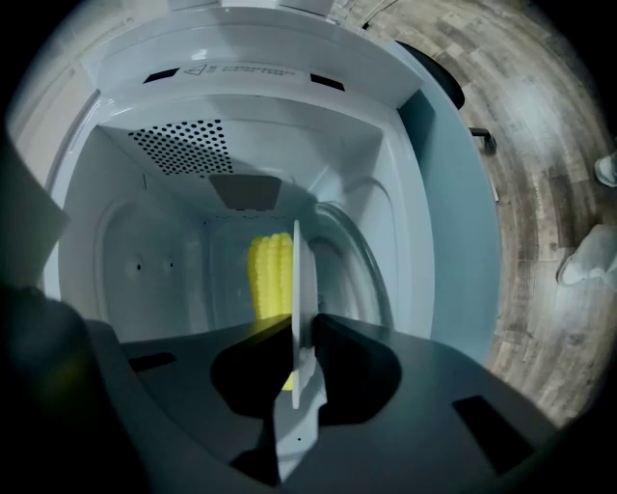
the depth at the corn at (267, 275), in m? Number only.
0.114

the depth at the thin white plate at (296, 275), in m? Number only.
0.095

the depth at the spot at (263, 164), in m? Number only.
0.110

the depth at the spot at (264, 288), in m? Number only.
0.112

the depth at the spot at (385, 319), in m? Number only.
0.077

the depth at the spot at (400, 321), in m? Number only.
0.068

